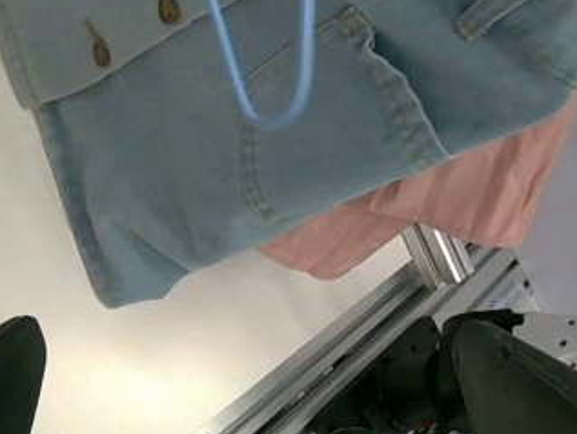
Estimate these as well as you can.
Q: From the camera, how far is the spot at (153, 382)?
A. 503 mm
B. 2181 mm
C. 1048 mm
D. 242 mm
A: A
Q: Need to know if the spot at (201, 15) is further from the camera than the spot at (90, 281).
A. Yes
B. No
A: B
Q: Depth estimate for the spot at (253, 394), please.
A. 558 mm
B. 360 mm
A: A
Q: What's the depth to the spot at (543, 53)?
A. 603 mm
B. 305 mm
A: B
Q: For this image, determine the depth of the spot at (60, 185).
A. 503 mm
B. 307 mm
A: A
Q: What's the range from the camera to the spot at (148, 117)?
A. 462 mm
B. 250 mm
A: A
